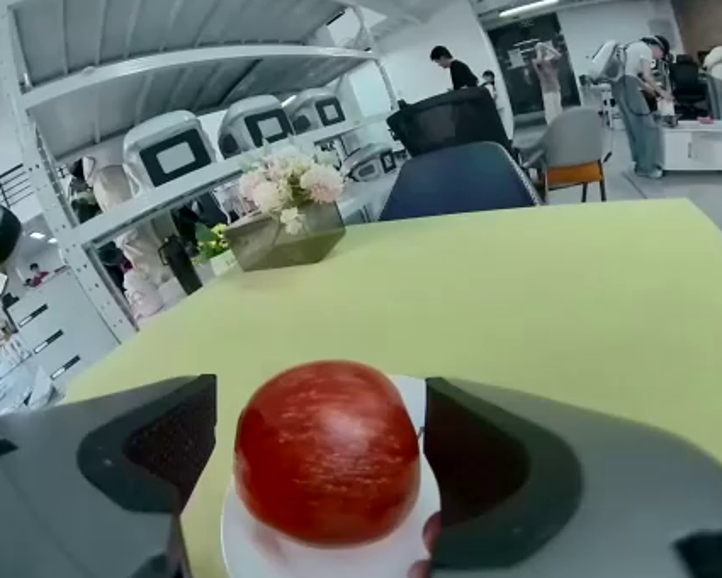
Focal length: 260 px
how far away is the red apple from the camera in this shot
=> 0.061 meters.
